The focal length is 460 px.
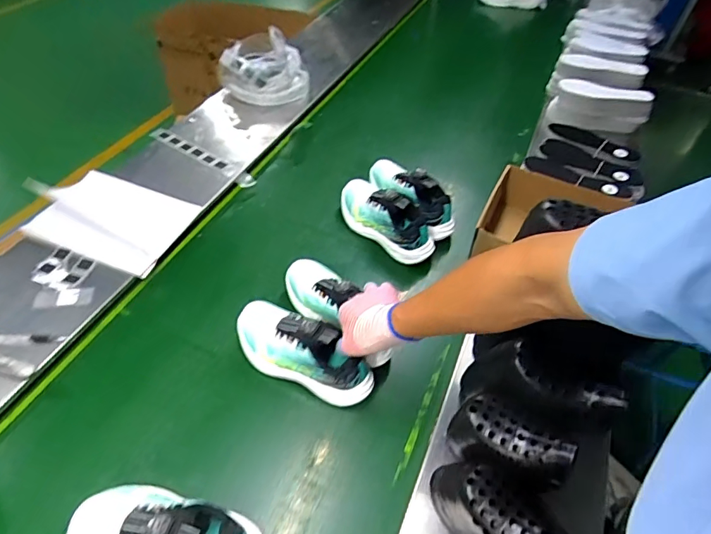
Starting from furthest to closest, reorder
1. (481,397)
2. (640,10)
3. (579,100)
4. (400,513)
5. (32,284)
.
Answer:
(640,10) > (579,100) > (32,284) > (400,513) > (481,397)

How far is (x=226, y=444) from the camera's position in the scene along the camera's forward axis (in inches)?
26.59

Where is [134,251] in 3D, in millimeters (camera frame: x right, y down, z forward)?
(-400, -28, 832)

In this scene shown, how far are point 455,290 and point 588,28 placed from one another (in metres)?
1.416

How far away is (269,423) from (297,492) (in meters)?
0.110

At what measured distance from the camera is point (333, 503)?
24.37 inches

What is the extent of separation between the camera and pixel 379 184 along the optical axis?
3.174 ft

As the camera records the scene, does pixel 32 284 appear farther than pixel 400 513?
Yes

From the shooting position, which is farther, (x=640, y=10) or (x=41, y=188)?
(x=640, y=10)

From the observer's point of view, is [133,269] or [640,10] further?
[640,10]

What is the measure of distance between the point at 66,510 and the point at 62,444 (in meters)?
0.091

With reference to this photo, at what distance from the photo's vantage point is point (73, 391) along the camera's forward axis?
698mm

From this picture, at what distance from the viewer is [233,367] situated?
73.6cm

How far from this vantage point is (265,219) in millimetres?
967

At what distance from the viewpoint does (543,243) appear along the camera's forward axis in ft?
1.343

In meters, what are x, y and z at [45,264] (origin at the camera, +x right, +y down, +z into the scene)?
(-0.548, -0.004, 0.812)

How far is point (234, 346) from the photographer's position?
0.758 meters

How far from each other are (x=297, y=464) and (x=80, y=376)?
365 mm

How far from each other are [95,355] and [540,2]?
1960 millimetres

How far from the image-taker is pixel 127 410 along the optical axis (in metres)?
0.687

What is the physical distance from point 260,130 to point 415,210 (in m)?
0.560

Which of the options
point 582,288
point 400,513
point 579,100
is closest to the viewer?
point 582,288

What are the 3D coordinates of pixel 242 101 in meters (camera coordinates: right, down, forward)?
(-0.299, -0.438, 1.216)
